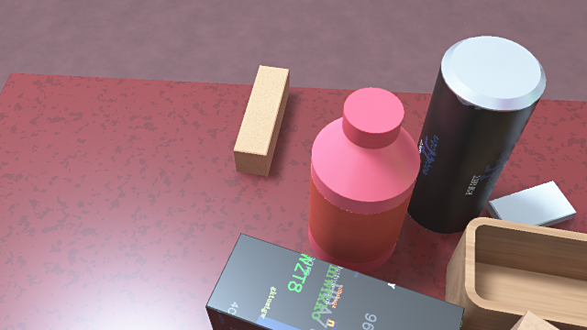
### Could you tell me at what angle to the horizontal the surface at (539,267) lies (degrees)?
90°

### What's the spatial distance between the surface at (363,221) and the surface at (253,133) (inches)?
4.8 inches

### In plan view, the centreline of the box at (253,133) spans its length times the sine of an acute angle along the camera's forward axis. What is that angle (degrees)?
80°

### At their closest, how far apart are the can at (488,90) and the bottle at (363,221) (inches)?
0.4 inches

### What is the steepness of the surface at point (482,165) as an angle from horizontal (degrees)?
90°

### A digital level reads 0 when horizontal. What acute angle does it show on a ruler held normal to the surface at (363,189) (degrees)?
34°

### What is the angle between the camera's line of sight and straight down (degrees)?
36°

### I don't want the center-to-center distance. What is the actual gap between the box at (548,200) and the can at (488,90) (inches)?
0.2 inches

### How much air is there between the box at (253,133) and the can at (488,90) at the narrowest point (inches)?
3.8 inches

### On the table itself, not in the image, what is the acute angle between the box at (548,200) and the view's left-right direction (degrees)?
19°

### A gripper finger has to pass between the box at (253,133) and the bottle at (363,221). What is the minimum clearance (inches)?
1.7 inches

